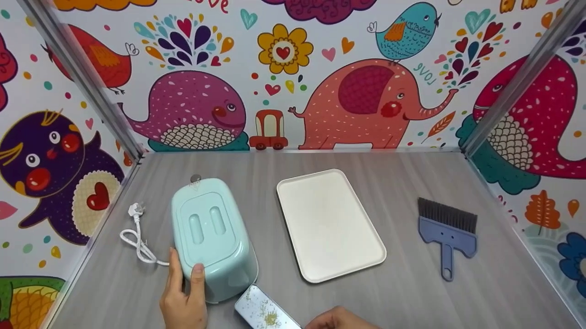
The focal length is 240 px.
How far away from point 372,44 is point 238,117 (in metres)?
0.440

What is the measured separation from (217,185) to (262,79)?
330 millimetres

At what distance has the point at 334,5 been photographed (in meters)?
0.548

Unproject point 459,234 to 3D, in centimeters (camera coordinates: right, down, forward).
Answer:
(44.1, 19.7, 63.1)

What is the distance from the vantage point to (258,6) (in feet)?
1.805

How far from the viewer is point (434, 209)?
67.7cm

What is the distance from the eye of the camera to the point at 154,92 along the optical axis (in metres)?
0.696

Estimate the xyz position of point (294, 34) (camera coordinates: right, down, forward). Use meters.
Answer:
(0.004, -0.314, 0.595)

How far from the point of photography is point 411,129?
82.9cm

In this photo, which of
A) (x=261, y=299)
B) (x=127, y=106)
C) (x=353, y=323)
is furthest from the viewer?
(x=127, y=106)

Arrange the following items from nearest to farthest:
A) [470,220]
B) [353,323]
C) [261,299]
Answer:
[353,323] < [261,299] < [470,220]

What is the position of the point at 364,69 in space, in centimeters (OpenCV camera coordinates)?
(19.7, -25.2, 66.5)

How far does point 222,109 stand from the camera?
0.745m

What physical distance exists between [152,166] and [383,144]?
801mm

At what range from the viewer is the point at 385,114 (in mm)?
776

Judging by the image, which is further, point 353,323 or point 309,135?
point 309,135

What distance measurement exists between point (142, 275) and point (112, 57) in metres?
0.548

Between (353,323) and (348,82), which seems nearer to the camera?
(353,323)

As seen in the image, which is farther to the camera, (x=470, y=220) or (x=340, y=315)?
(x=470, y=220)

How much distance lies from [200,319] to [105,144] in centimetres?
64.0

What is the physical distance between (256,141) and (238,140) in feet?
0.208

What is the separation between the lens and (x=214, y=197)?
1.680 ft

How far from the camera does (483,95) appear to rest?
2.413ft
